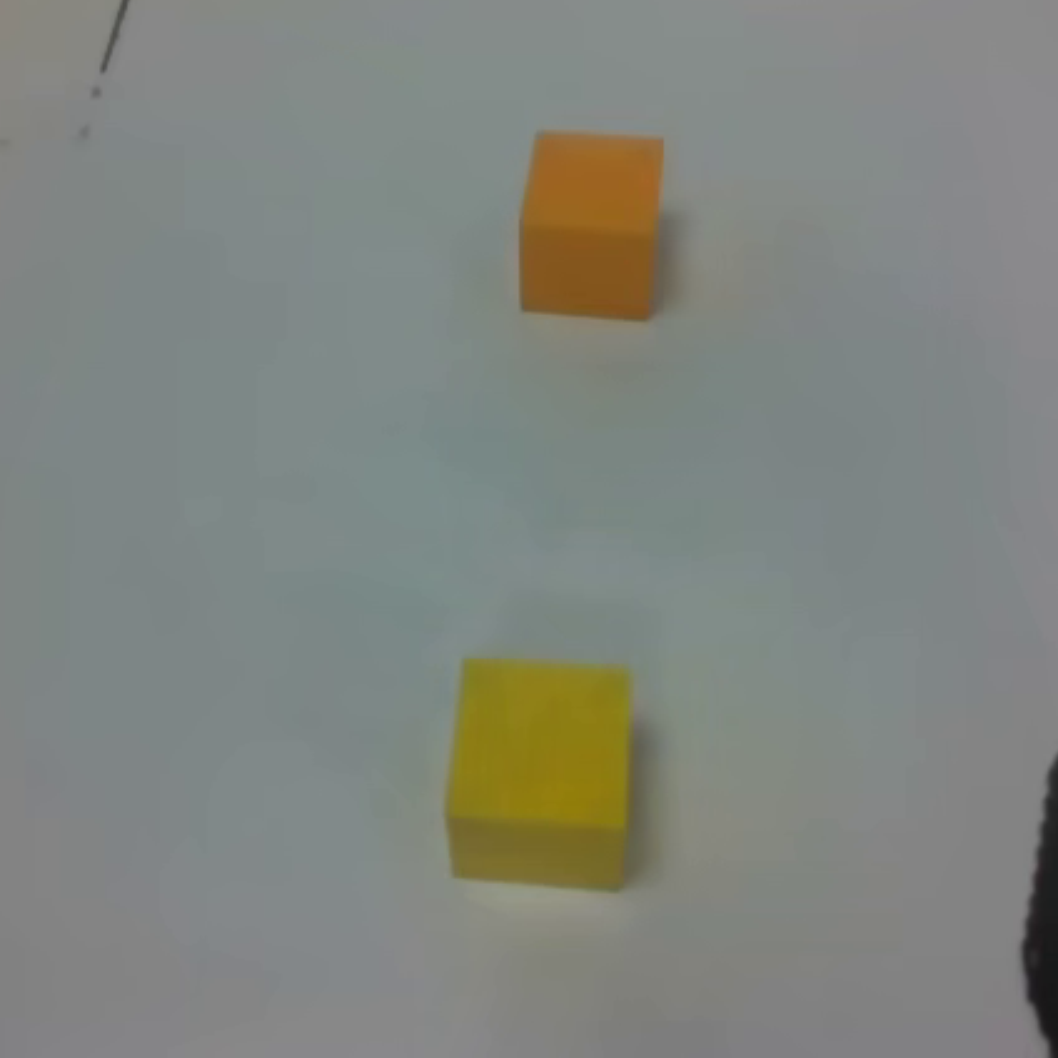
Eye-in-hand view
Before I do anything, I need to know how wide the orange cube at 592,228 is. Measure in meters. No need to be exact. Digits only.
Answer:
0.04
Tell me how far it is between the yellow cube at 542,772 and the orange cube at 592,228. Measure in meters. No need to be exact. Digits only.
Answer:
0.16
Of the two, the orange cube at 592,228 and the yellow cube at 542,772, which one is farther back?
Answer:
orange cube
